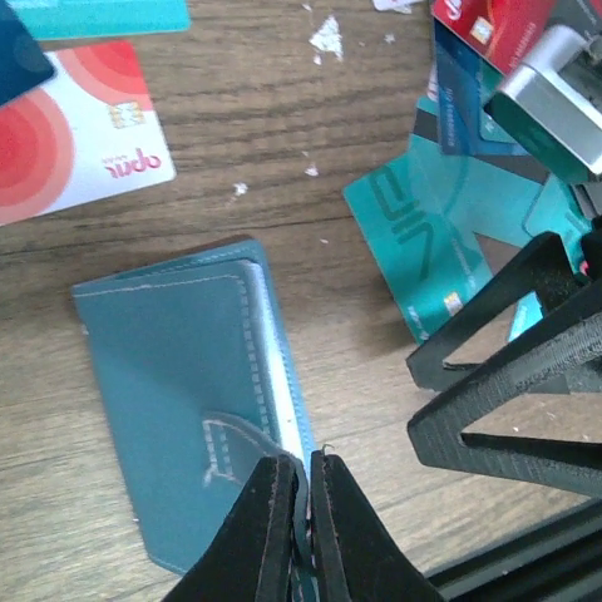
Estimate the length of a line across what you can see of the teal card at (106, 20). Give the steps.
Real span: about 5.9 cm
Edges: (21, 20), (190, 20)
Span in pixels = 190 - 21 = 169 px
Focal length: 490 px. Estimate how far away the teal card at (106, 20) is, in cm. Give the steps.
Distance = focal length * real span / span in pixels = 490 * 5.9 / 169 = 17.1 cm
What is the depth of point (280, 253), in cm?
20.9
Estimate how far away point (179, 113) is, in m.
0.192
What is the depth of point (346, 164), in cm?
21.8
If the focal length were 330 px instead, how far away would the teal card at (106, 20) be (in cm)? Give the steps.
Distance = focal length * real span / span in pixels = 330 * 5.9 / 169 = 11.5 cm
